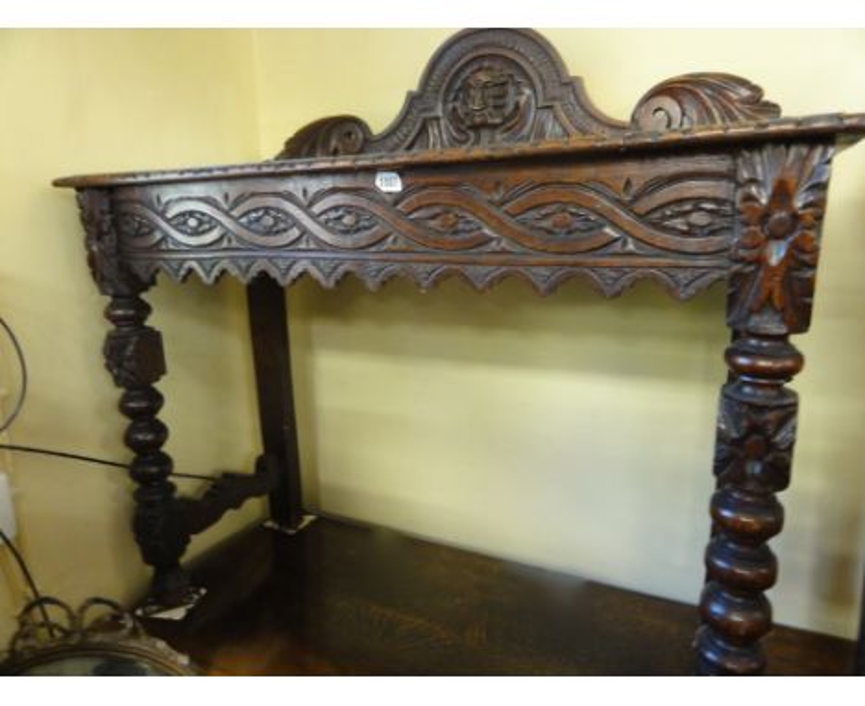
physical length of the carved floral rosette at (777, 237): 0.18 meters.
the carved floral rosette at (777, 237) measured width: 0.08 meters.
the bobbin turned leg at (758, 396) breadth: 0.07 meters.
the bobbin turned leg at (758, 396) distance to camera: 0.70 meters.
